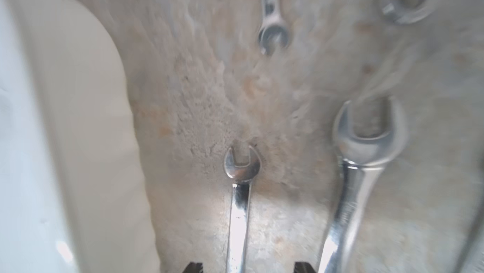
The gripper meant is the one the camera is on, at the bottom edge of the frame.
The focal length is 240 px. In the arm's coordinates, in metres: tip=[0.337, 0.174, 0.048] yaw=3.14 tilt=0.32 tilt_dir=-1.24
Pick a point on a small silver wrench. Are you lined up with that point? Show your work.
Small silver wrench: at (236, 207)
Going straight down, the gripper lands at: (259, 218)
Error right in the picture ≈ -0.013 m
Error up in the picture ≈ 0.006 m
Picture right, in the arm's axes = (cos(yaw), sin(yaw)) = (cos(3.14), sin(3.14)) = (-1.000, 0.002)
Picture up, in the arm's axes = (-sin(yaw), cos(yaw)) = (-0.002, -1.000)
Move = error right × picture right + error up × picture up = -0.013 × (-1.000, 0.002) + 0.006 × (-0.002, -1.000) = (0.013, -0.006) m
Goal = tip + move = (0.337, 0.174) + (0.013, -0.006) = (0.350, 0.168) m
Length of the move = √(0.013² + (-0.006)²) = 0.014 m
Lined up (within 0.02 m)? 0.014 < 0.02, so yes
